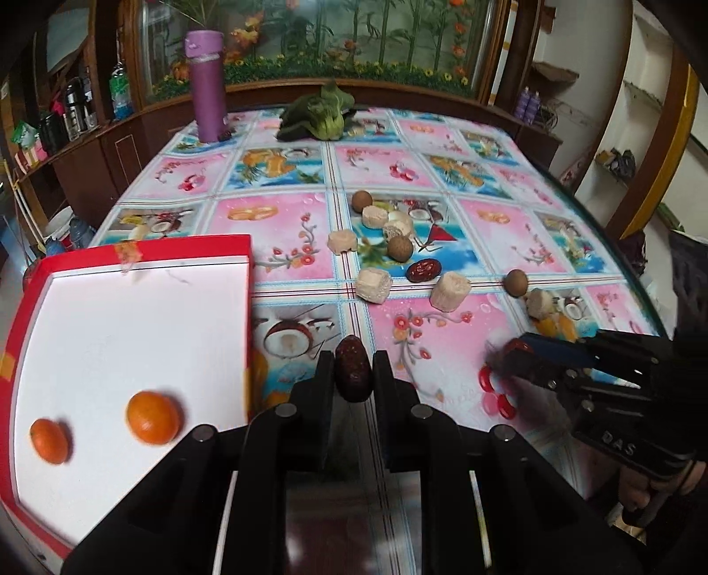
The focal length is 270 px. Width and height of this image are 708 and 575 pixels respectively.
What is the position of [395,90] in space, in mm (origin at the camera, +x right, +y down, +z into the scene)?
(209, -941, 1010)

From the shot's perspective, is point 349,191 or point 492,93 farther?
point 492,93

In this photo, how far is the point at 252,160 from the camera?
33.9cm

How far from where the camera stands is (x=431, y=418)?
70 mm

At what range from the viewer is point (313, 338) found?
0.595 ft

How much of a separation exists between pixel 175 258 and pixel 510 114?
1740mm

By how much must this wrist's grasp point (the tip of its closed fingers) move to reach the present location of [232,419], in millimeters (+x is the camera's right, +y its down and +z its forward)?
(-69, 40, 6)

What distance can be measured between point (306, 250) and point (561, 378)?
0.214 metres

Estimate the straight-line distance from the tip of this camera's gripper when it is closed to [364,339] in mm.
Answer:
55

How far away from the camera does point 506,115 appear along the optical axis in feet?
3.600

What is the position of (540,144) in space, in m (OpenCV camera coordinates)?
(1.121, -0.874, 1.147)

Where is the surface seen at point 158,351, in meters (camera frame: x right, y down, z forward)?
(-0.133, 0.041, 0.151)

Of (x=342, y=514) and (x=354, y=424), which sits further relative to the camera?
(x=354, y=424)

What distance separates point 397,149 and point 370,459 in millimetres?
425

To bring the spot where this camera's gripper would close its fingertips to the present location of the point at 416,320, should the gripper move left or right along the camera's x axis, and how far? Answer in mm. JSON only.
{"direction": "right", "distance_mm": 49}

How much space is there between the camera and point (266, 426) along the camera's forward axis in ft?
0.216

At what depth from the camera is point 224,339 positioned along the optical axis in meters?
0.168

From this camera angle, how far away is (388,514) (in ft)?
0.370

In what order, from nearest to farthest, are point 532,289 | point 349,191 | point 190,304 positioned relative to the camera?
1. point 190,304
2. point 532,289
3. point 349,191

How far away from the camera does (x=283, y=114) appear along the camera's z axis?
1.133ft

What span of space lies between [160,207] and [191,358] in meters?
0.220

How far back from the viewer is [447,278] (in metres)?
0.194

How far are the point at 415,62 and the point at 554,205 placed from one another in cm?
116.0

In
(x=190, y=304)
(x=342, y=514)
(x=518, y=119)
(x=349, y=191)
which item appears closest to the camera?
(x=342, y=514)

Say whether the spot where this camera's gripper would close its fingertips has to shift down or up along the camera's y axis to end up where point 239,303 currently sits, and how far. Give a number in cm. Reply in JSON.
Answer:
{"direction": "up", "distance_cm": 2.6}

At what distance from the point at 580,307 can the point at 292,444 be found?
32.1cm

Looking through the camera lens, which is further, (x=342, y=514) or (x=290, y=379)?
(x=290, y=379)
